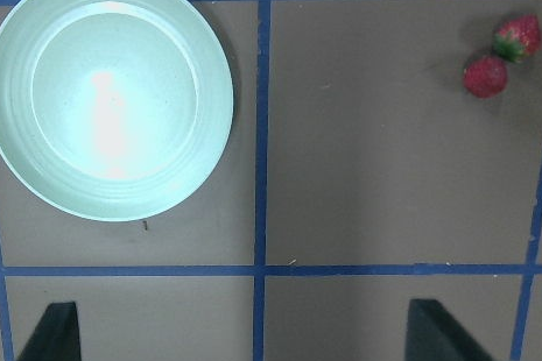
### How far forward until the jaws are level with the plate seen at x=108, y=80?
297 millimeters

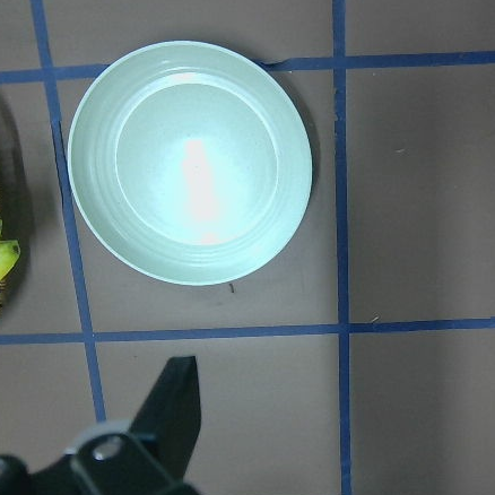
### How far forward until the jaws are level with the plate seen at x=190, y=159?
296 millimeters

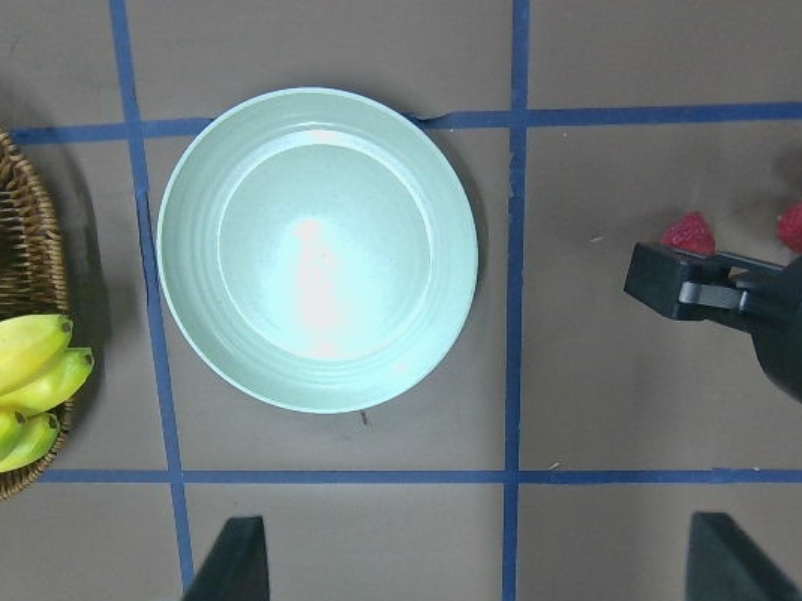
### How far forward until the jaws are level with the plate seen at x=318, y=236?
297 millimeters

